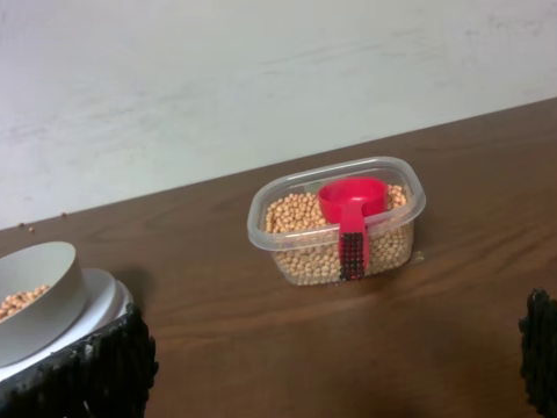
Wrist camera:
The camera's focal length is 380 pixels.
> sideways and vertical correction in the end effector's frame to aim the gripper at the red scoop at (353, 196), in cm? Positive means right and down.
[+2.1, +6.5]
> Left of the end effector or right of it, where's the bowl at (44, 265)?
left
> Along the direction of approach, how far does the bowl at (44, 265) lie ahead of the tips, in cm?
23.0
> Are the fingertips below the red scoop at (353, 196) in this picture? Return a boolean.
true
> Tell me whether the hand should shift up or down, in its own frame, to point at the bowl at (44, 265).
down
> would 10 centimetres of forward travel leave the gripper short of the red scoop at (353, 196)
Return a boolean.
true
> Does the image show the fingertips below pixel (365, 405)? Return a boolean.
false
